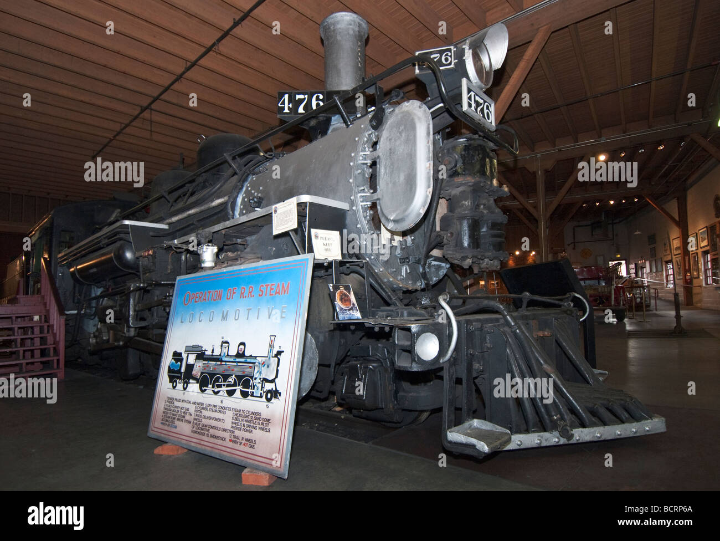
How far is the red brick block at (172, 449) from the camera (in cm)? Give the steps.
Edges: (154, 450), (187, 451)
Physical size ≈ 20.8 cm
Apparent size = √((187 − 154)² + (451 − 450)²) = 33 px
Focal length ≈ 430 px
Distance = focal length × physical size / apparent size = 430 × 20.8 / 33 = 271.0 cm
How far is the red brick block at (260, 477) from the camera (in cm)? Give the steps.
Edges: (241, 476), (276, 478)
Physical size ≈ 17.7 cm
Apparent size = √((276 − 241)² + (478 − 476)²) = 35 px
Distance = focal length × physical size / apparent size = 430 × 17.7 / 35 = 217.5 cm
